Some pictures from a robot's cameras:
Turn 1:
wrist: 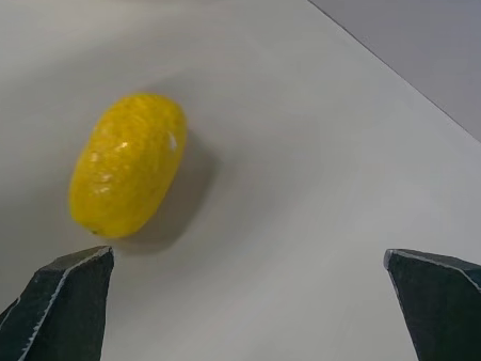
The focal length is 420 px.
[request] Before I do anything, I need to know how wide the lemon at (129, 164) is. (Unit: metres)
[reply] ~0.043 metres
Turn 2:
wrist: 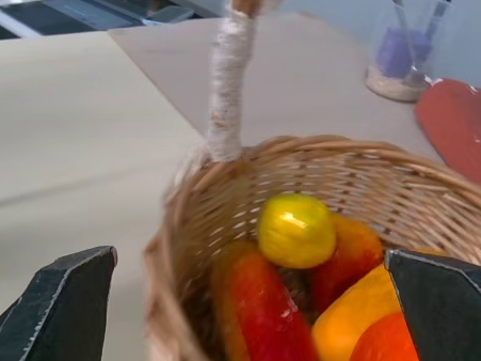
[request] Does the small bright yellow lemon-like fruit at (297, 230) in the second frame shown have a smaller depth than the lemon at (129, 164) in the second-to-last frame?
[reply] no
